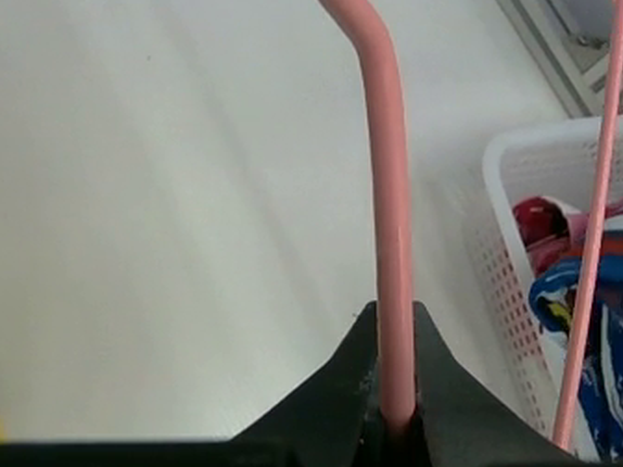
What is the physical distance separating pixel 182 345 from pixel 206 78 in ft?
0.693

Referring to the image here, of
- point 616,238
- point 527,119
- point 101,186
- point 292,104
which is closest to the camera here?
point 616,238

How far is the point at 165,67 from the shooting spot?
0.568 metres

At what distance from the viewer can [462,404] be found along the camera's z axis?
0.090 meters

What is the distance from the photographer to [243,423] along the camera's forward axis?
49.2cm

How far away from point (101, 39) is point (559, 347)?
0.400m

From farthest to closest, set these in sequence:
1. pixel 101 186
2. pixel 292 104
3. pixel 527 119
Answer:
pixel 527 119
pixel 292 104
pixel 101 186

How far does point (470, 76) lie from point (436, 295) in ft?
0.743

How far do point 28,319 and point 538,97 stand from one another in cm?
49.3

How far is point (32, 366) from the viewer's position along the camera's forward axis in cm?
46.4

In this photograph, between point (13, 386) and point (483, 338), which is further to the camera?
point (483, 338)

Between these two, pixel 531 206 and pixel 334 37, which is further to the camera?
pixel 334 37

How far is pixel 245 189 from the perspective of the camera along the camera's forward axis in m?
0.554

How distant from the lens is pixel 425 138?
2.058 ft

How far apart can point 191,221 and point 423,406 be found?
0.453m

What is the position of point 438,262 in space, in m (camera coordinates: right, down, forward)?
(0.105, 0.023, 0.587)

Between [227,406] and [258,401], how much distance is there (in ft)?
0.071

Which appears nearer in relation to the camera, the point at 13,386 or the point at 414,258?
the point at 13,386

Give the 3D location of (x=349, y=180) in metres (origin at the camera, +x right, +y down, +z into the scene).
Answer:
(0.032, -0.043, 0.586)

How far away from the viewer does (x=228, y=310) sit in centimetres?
51.6

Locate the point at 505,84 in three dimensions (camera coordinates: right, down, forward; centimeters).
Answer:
(18.8, -14.5, 68.4)

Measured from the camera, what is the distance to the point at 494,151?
1.700 ft

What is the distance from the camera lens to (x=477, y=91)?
2.193ft
